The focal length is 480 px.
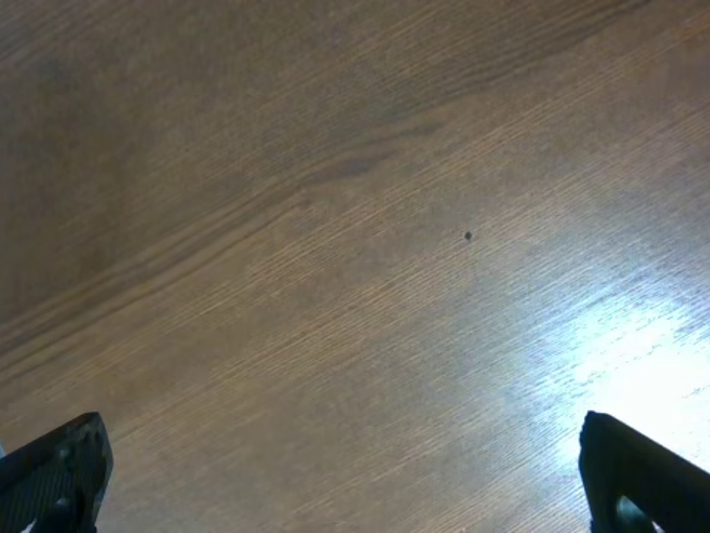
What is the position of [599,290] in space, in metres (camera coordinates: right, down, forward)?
(0.161, 0.016, 0.322)

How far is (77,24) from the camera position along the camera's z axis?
306mm

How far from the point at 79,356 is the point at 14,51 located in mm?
206

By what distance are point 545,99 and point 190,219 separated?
9.68 inches

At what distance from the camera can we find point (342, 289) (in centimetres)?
31.5

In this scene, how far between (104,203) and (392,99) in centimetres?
20.1

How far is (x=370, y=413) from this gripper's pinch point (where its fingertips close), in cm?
23.1

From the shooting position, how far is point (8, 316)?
30.6 cm

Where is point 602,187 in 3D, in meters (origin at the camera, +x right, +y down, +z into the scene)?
(0.163, -0.052, 0.321)

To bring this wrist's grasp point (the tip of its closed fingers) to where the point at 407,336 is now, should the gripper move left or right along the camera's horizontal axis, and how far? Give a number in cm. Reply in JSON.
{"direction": "right", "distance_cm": 3.8}

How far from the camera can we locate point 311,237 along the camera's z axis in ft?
1.029

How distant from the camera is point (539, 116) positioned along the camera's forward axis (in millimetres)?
319

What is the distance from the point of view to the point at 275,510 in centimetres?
31.5

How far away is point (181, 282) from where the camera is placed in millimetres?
311

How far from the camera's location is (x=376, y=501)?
31.8 cm

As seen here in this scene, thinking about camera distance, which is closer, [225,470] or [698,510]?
[698,510]

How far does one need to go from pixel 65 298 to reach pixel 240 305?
11.6 centimetres

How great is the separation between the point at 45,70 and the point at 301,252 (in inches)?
8.19

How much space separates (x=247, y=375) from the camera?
0.313 meters

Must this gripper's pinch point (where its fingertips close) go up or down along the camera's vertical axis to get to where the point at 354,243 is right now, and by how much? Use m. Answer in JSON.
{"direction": "up", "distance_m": 0.050}

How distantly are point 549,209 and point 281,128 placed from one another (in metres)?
0.184

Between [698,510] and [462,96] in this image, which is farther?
[462,96]

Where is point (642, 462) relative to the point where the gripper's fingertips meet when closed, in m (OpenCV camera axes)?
(0.048, -0.005, -0.020)

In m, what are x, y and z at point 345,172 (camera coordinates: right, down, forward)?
(-0.007, -0.061, 0.314)
